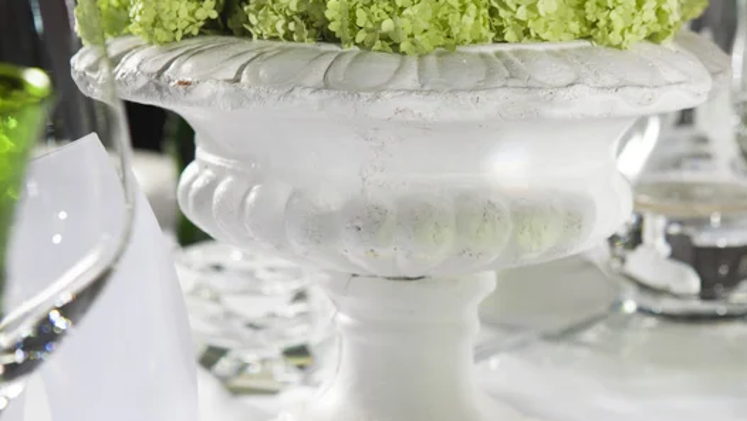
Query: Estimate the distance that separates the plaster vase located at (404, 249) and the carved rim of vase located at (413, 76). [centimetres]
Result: 6.3 centimetres
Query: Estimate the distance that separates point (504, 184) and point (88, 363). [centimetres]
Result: 14.0 centimetres
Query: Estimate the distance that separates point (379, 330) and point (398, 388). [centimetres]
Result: 2.0 centimetres
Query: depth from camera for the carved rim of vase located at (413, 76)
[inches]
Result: 25.5 inches
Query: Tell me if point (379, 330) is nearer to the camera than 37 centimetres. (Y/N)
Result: N
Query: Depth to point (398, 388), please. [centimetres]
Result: 72.9 centimetres
